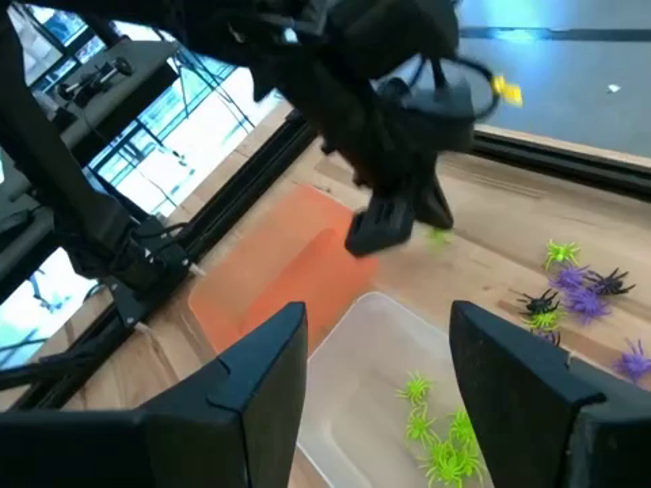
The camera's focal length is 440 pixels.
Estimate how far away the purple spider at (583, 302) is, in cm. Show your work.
Real span: about 2.6 cm
Edge pixels: (572, 292), (598, 317)
Span in the image = sqrt((598 - 572)^2 + (317 - 292)^2) = 36 px
Depth = focal length * real span / span in the image = 440 * 2.6 / 36 = 31.8 cm
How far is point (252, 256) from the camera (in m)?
0.51
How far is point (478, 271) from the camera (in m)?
0.40
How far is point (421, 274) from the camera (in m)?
0.43
